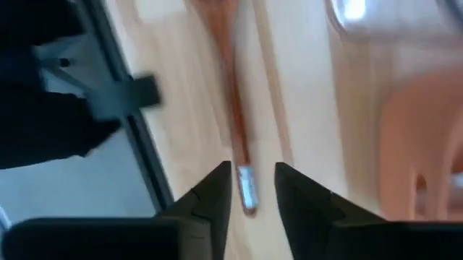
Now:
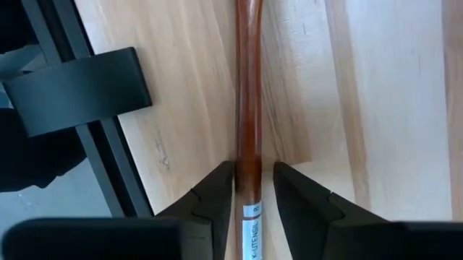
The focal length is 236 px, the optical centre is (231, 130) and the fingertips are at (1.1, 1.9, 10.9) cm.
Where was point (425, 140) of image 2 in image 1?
[324, 135]
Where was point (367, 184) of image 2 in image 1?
[291, 158]
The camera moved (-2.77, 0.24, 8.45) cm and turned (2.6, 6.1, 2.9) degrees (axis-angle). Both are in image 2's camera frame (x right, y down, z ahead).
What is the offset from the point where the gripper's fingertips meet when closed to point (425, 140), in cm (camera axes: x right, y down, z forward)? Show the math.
Same point in image 1: (324, 135)
Lens distortion: small
Without the rotation = (324, 135) rotated by (-2.6, -6.1, -2.9) degrees = (297, 141)
Disparity in x = 297 - 425 = -128 px
Pixels from centre = 297 - 231 = 66 px
Depth = (focal length · move right - pixels from centre · move ahead) / disparity = (236 · (-2.77) - 66 · 8.45) / (-128) = (-653.72 - 557.7) / (-128) = -1211.42 / (-128) = 9.5 cm
Right of the camera = (x - centre x) · depth / focal length = (425 - 231) · 9.5 / 236 = 7.8 cm
Down from the camera = (y - centre y) · depth / focal length = (140 - 130) · 9.5 / 236 = 0.4 cm
From the fingertips = (right, down, depth) - fingertips = (7.8, 0.4, 9.5) - (1.1, 1.9, 10.9) = (6.7, -1.5, -1.4) cm
Between the fingers? no
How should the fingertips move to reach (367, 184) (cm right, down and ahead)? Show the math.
Same point in image 1: (291, 158)
Lens distortion: small
Without the rotation = (291, 158) rotated by (-2.6, -6.1, -2.9) degrees = (267, 166)
Disparity in x = 267 - 367 = -100 px
Pixels from centre = 267 - 231 = 36 px
Depth = (focal length · move right - pixels from centre · move ahead) / disparity = (236 · (-2.77) - 36 · 8.45) / (-100) = (-653.72 - 304.2) / (-100) = -957.92 / (-100) = 9.6 cm
Right of the camera = (x - centre x) · depth / focal length = (367 - 231) · 9.6 / 236 = 5.5 cm
Down from the camera = (y - centre y) · depth / focal length = (184 - 130) · 9.6 / 236 = 2.2 cm
From the fingertips = (right, down, depth) - fingertips = (5.5, 2.2, 9.6) - (1.1, 1.9, 10.9) = (4.4, 0.3, -1.3) cm
Between the fingers? maybe
